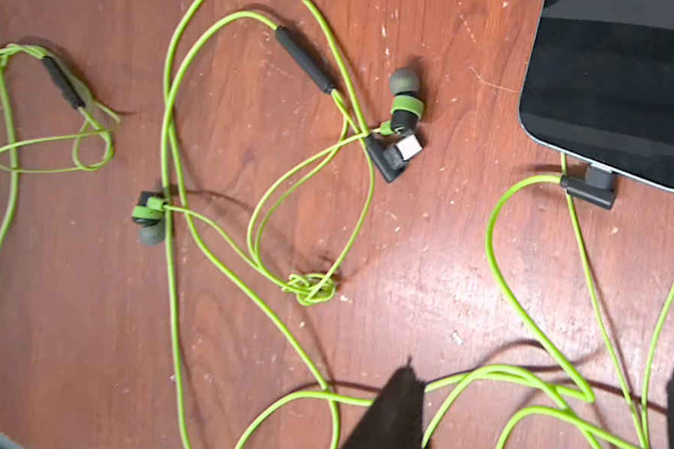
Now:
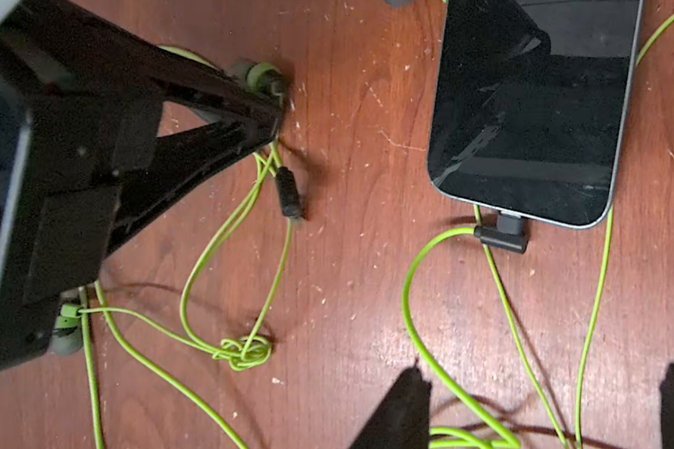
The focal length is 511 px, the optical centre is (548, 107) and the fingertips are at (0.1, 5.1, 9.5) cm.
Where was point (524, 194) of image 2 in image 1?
[618, 149]
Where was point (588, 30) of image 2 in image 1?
out of view
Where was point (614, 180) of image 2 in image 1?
out of view
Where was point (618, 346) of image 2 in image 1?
out of view
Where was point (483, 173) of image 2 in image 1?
[577, 123]
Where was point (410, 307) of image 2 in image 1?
[488, 245]
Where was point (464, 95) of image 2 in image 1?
[566, 41]
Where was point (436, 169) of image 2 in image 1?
[527, 112]
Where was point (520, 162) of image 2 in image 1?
[618, 116]
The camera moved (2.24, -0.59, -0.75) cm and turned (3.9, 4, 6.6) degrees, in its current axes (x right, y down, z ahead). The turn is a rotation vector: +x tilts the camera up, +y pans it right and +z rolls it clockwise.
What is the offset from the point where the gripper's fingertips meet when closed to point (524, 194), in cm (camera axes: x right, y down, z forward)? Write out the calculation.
Match in image 1: (618, 149)
Lens distortion: small
Without the rotation = (618, 149) rotated by (-3.9, -4, -6.6) degrees = (589, 177)
Shift in x = 589 - 524 = 65 px
Pixels from centre = 589 - 548 = 41 px
Depth = (focal length · move right - pixels from centre · move ahead) / shift = (511 · 2.24 - 41 · (-0.75)) / 65 = (1144.64 - (-30.75)) / 65 = 1175.39 / 65 = 18.1 cm
Right of the camera ≈ -0.8 cm
Down from the camera ≈ 2.8 cm
From the fingertips = (right, down, depth) - fingertips = (-0.8, 2.8, 18.1) - (0.1, 5.1, 9.5) = (-0.9, -2.3, 8.6) cm
Is that point where the fingertips would close? no
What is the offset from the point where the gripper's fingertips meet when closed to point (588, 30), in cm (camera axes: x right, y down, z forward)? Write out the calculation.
Match in image 1: out of view, so can't triangulate
Depth ≈ 17.5 cm
Right of the camera = (x - centre x) · depth / focal length = (588 - 548) · 17.5 / 511 = 1.4 cm
Down from the camera = (y - centre y) · depth / focal length = (30 - 107) · 17.5 / 511 = -2.6 cm
From the fingertips = (right, down, depth) - fingertips = (1.4, -2.6, 17.5) - (0.1, 5.1, 9.5) = (1.3, -7.7, 8.0) cm
Is that point where the fingertips would close? no
